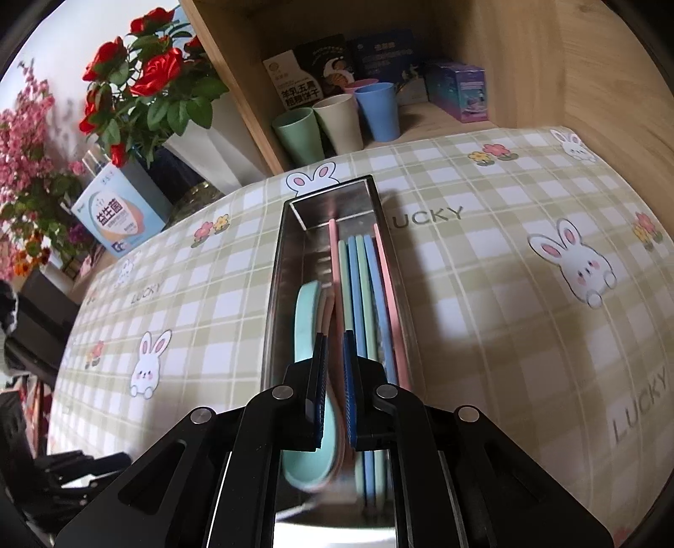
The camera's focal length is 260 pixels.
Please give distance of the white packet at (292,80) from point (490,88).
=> approx 39.4 centimeters
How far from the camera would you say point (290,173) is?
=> Approximately 36.6 centimeters.
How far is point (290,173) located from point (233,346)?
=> Somewhere around 26.4 centimeters.
